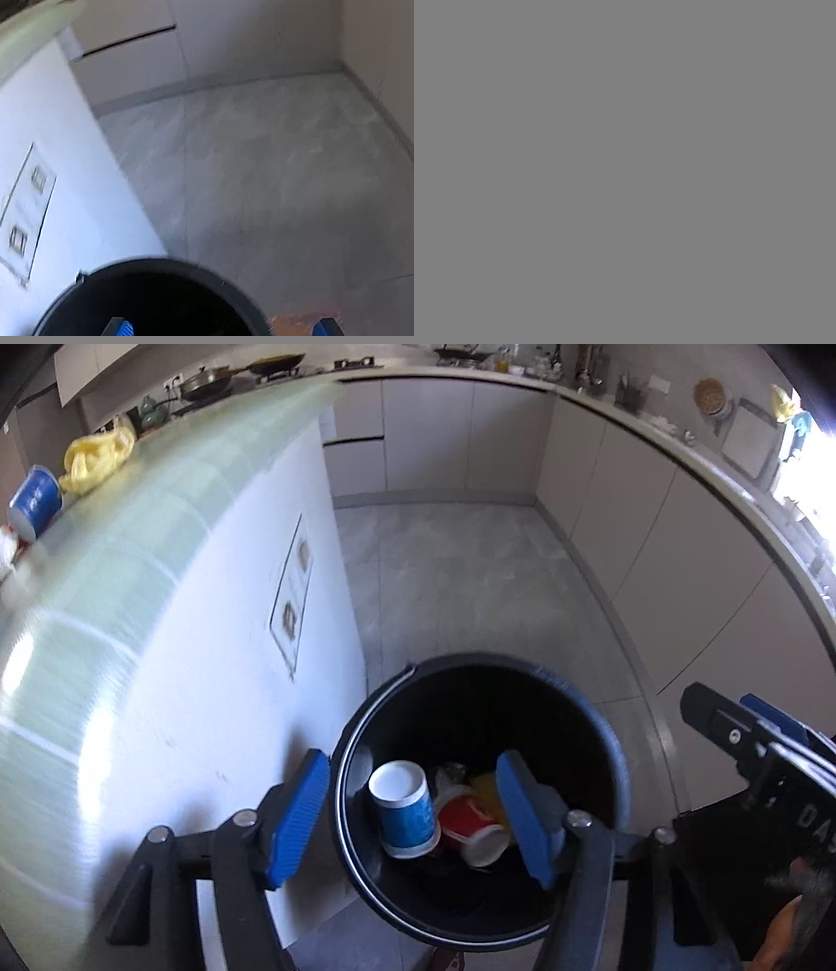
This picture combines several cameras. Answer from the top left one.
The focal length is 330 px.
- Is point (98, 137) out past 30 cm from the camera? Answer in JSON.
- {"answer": true}
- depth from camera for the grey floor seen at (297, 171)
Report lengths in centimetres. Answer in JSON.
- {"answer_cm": 119.9}
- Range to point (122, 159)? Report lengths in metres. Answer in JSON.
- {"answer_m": 1.479}
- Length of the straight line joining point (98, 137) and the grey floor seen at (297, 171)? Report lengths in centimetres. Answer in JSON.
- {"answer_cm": 78.5}
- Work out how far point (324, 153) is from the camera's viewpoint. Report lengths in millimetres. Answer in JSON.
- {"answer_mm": 1241}
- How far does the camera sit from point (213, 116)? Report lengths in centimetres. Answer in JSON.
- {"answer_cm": 156.7}
